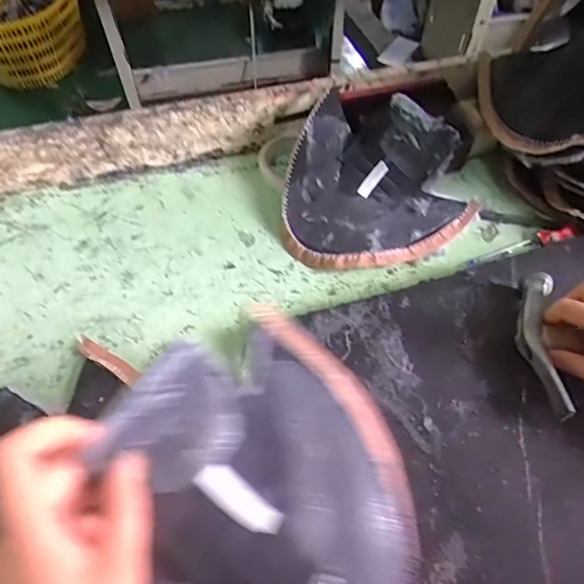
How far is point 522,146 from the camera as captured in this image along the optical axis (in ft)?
1.66

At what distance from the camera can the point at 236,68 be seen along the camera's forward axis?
162.7 cm

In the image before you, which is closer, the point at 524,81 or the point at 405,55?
the point at 524,81

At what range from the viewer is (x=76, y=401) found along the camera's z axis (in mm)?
415

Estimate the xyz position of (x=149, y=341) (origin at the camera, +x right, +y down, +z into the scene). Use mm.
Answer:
(-141, 49, 458)

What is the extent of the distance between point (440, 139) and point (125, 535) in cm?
48.8

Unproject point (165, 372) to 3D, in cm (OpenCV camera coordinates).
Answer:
(-7.4, 4.7, 27.0)

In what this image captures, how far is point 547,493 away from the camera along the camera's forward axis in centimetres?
36.1

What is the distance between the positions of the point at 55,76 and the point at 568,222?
6.773 ft

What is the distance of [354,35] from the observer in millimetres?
1844

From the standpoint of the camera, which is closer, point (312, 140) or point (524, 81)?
point (312, 140)

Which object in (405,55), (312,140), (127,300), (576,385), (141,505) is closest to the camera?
(141,505)

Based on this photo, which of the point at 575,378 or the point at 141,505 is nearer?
the point at 141,505

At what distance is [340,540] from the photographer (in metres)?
0.28

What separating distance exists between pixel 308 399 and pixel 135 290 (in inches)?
10.09

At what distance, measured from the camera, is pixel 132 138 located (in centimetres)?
55.5

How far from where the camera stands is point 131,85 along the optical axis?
5.112 ft

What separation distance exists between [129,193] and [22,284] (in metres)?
0.16

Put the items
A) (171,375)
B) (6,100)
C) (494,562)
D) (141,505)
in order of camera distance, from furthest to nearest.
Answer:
(6,100) → (494,562) → (171,375) → (141,505)

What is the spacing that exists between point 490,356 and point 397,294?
0.10m

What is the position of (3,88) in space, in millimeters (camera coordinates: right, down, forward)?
(-1216, -859, 1943)

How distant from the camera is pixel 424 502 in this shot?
35.6 cm

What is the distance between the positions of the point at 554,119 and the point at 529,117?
0.03 metres
